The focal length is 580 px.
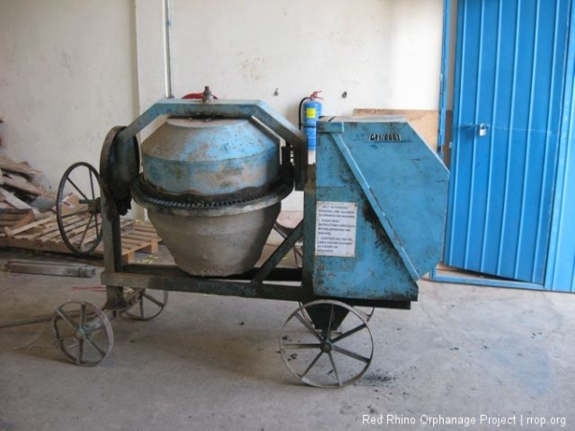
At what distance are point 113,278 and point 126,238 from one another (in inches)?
72.9

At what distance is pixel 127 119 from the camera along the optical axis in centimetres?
596

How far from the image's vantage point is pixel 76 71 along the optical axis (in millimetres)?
6047

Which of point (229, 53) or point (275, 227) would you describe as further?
point (229, 53)

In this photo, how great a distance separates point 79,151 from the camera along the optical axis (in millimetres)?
6230

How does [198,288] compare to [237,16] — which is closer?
[198,288]

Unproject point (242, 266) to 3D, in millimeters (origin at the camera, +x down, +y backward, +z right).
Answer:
(312, -3539, -271)

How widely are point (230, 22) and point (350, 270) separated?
3.13 meters

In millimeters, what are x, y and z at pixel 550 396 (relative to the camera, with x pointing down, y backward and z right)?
(998, -3191, 1445)

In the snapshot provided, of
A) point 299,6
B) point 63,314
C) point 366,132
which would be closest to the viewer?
point 366,132

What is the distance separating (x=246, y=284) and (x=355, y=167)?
979 millimetres

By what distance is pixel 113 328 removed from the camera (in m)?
4.01

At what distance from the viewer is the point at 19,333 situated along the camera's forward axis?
3918 mm

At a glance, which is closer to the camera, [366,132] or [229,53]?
[366,132]

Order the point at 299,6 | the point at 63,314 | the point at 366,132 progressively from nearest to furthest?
1. the point at 366,132
2. the point at 63,314
3. the point at 299,6

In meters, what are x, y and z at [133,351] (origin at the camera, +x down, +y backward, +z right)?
(0.87, -3.71, -0.98)

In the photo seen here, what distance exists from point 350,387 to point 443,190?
124 cm

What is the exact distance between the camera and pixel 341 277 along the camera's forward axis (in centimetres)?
318

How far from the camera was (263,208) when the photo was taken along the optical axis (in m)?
3.31

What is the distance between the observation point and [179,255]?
346cm

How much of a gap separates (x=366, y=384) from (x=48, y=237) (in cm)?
342

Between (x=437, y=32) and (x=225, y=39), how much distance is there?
1912 millimetres

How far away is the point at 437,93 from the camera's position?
4.93 meters
